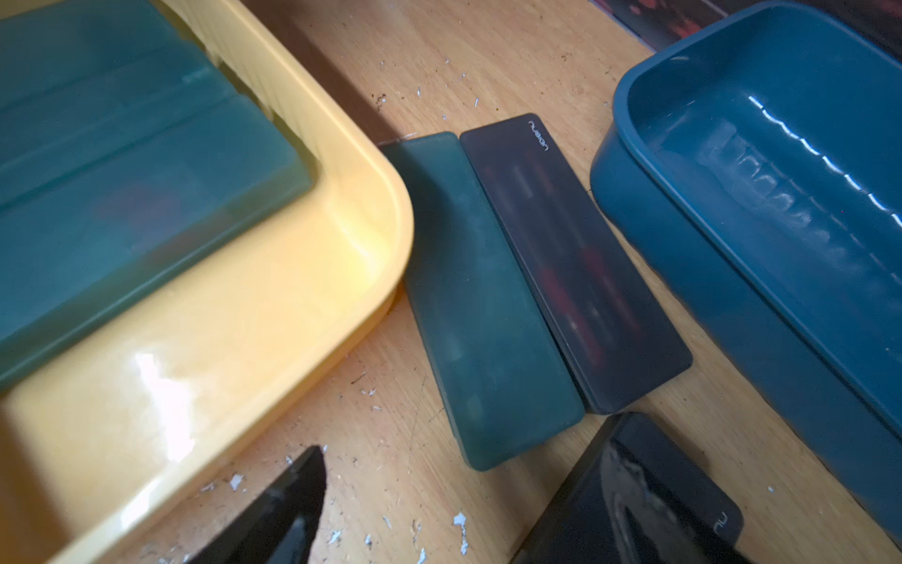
Please estimate the fingertips' distance from the yellow tray at (123, 424). Answer in a sentence.
The straight-line distance between the gripper tips and the yellow tray at (123, 424) is 191 mm.
